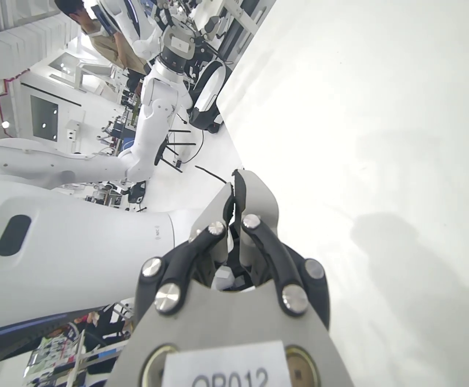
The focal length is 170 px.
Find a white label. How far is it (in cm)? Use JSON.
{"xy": [251, 364], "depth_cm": 4.5}
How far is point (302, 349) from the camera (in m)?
0.047
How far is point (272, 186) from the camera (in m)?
0.340
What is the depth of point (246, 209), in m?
0.098
